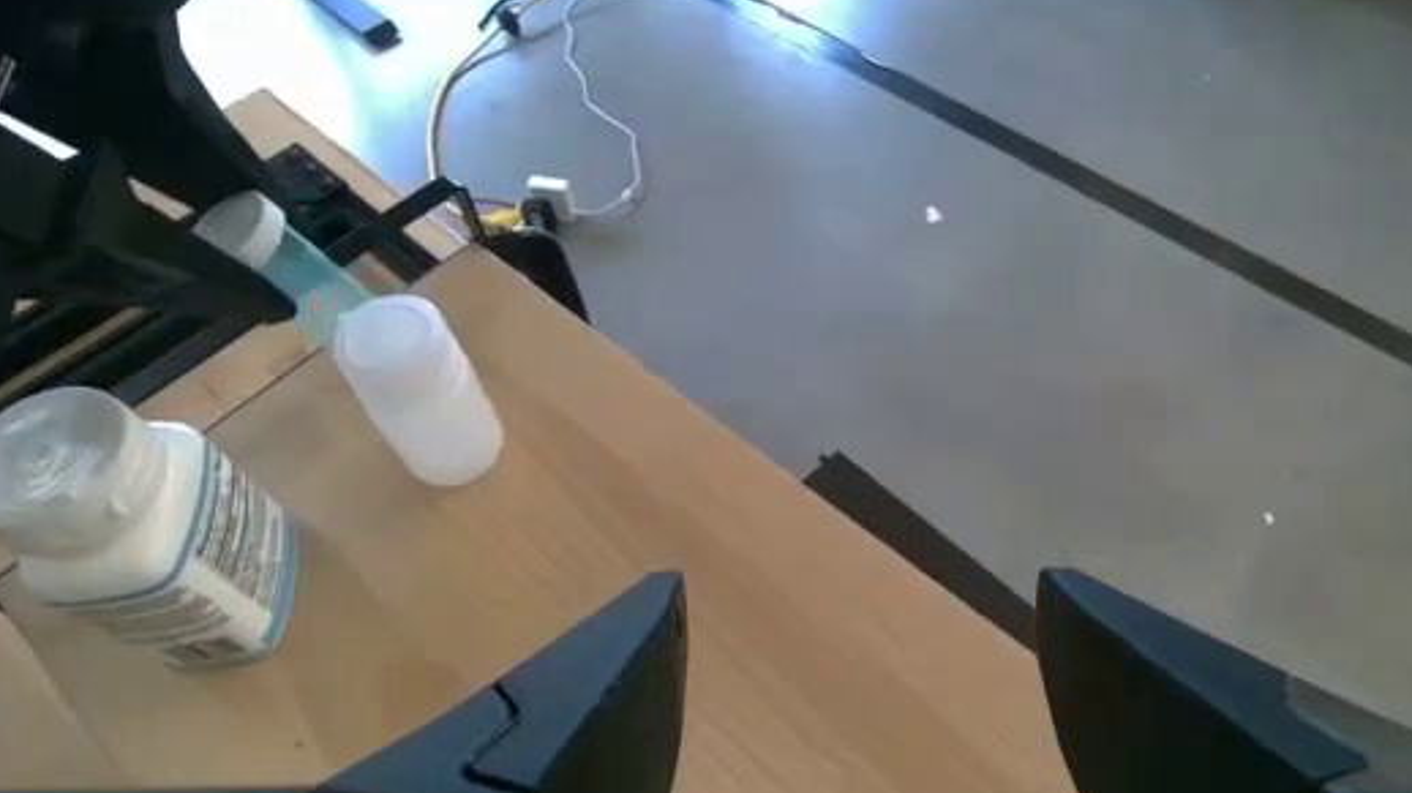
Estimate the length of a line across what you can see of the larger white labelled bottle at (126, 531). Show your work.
True size ≈ 5.2 cm
Edge pixels: (86, 616), (178, 424)
Size in the image = √((178 − 86)² + (616 − 424)²) = 213 px
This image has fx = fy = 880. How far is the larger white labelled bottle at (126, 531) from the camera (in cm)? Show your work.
Distance from the camera = focal length × true size ÷ size in the image = 880 × 5.2 ÷ 213 = 21.5 cm
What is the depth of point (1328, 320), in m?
1.593
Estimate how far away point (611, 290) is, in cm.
164.8
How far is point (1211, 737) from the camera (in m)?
0.070
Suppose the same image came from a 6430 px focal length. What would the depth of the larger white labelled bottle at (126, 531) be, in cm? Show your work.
Distance from the camera = focal length × true size ÷ size in the image = 6430 × 5.2 ÷ 213 = 157.0 cm
